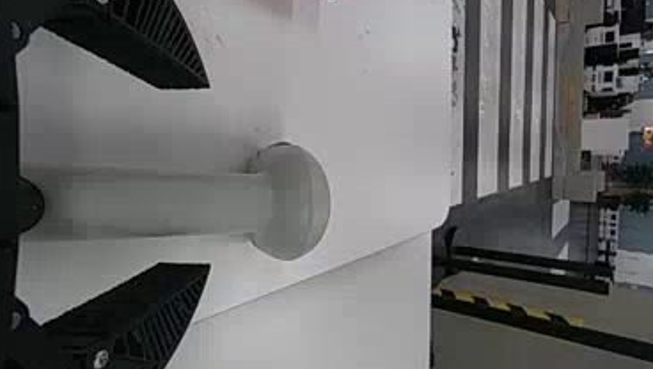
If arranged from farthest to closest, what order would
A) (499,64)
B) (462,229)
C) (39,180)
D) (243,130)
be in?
(499,64) > (462,229) > (243,130) > (39,180)

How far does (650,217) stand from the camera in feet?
38.301

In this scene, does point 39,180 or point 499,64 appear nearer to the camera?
point 39,180

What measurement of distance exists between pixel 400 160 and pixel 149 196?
0.966 ft

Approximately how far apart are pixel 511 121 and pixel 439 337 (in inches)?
91.64

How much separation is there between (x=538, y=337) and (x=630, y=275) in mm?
13323

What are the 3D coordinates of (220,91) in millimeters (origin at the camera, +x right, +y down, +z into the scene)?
(-67, -59, 245)

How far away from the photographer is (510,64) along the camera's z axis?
350.2 centimetres

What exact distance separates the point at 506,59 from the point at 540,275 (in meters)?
2.290

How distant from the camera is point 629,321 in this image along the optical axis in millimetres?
1837

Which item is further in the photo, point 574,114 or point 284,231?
point 574,114

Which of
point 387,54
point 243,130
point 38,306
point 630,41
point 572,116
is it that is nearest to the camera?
point 38,306

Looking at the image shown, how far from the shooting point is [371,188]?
38.7cm

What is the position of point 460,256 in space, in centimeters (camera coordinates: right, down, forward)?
(91.0, 48.8, 259.3)

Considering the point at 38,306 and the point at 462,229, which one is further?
the point at 462,229

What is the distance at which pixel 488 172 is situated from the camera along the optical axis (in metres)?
3.146

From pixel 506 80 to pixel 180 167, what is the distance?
3.752 m

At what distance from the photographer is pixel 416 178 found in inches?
18.04

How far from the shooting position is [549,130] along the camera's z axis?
5.219 meters

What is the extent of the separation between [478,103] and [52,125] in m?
3.019

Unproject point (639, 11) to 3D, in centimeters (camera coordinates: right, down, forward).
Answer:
(640.9, -354.5, 748.0)

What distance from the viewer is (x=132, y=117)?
20.5cm

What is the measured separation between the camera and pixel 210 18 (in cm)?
23.6
